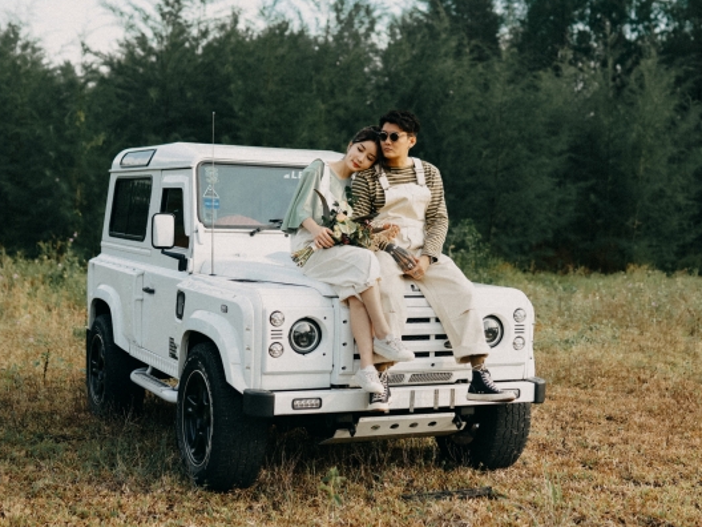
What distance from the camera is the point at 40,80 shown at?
58.2ft

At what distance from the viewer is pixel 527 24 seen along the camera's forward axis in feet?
91.1

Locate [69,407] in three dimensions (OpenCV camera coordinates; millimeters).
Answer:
(-2084, 1071, 6727)

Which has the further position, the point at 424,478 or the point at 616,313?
the point at 616,313

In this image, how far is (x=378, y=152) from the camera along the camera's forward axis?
191 inches

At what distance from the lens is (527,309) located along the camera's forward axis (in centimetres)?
480

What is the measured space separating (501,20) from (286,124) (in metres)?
15.5

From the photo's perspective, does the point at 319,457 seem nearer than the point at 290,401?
No

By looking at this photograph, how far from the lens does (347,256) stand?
441 cm

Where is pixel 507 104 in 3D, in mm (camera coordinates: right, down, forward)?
(3150, -3201, 17796)

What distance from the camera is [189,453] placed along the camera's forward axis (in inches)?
192

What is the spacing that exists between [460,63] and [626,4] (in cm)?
1158

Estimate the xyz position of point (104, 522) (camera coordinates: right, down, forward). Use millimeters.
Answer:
(-1165, 1225, 4283)

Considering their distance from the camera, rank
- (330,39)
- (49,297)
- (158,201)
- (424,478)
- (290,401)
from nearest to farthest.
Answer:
(290,401) < (424,478) < (158,201) < (49,297) < (330,39)

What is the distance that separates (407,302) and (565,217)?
50.6 ft

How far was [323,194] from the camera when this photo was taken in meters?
4.82

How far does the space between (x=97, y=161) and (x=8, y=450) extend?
428 inches

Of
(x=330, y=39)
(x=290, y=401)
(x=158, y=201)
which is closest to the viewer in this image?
(x=290, y=401)

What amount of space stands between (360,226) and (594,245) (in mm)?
16307

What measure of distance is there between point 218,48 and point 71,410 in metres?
10.6

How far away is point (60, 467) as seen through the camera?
5210 mm

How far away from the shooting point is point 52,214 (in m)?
16.7

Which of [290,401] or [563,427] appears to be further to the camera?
[563,427]
